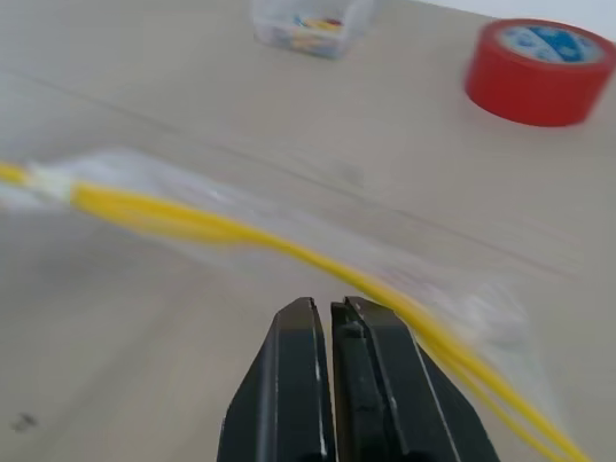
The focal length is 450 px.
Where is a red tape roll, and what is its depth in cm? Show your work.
Location: (540, 70)
Opposite edges: (475, 51), (602, 93)
Span in pixels = sqrt((602 - 475)**2 + (93 - 51)**2) = 134 px
Real span ~ 10.8 cm
Distance from the camera = focal length * real span / span in pixels = 450 * 10.8 / 134 = 36.3 cm
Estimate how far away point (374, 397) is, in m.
0.064
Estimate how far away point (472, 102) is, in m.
0.407
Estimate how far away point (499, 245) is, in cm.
27.1
